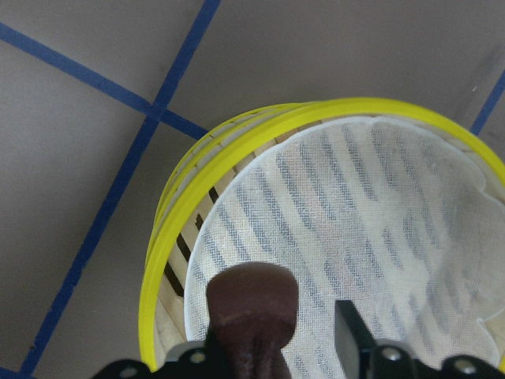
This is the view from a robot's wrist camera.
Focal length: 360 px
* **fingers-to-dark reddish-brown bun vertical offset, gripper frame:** 2.7 cm up
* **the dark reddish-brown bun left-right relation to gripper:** Left
